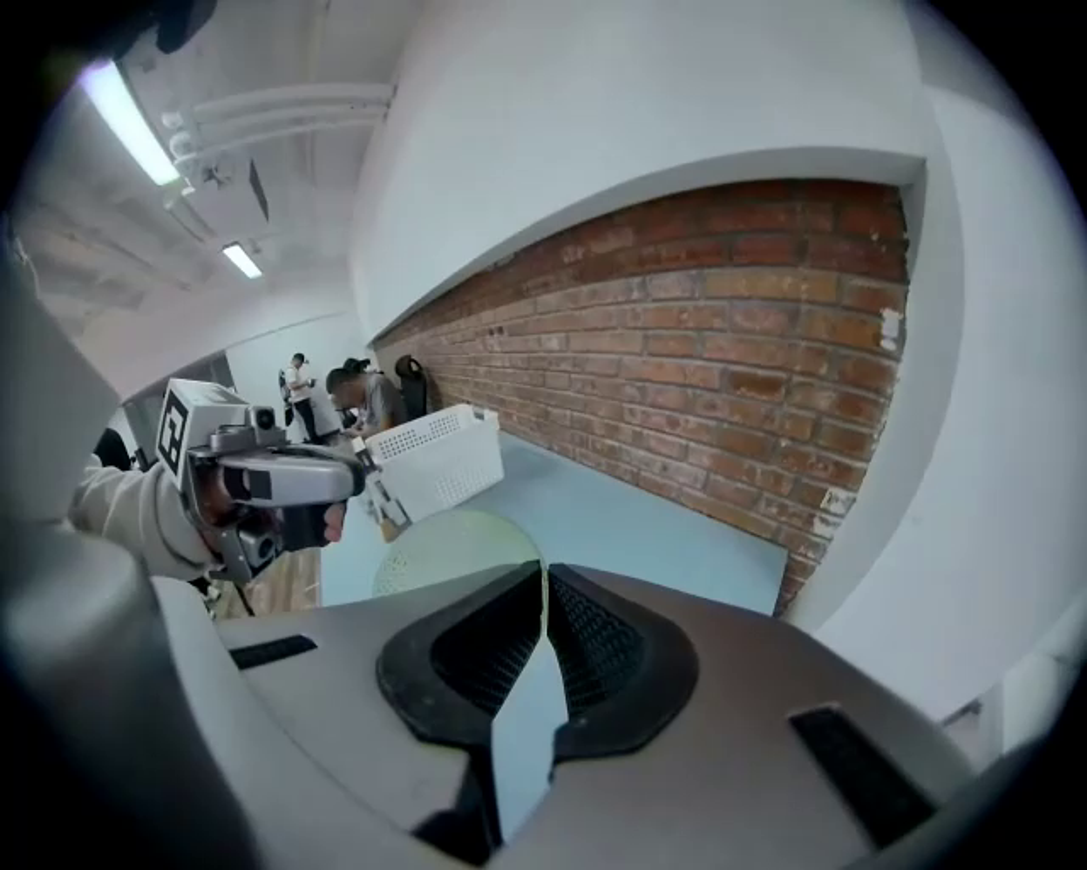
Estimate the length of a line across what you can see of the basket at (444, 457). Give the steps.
Real span ≈ 32.2 cm
Edge pixels: (384, 482), (496, 437)
Apparent span = √((496 - 384)² + (482 - 437)²) = 121 px
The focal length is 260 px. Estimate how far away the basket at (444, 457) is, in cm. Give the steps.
Distance from the camera = focal length × real span / apparent span = 260 × 32.2 / 121 = 69.2 cm
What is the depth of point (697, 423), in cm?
50.5
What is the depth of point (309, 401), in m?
3.21
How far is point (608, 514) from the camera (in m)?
0.61
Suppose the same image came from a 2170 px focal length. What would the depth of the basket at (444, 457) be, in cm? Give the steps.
Distance from the camera = focal length × real span / apparent span = 2170 × 32.2 / 121 = 577.5 cm
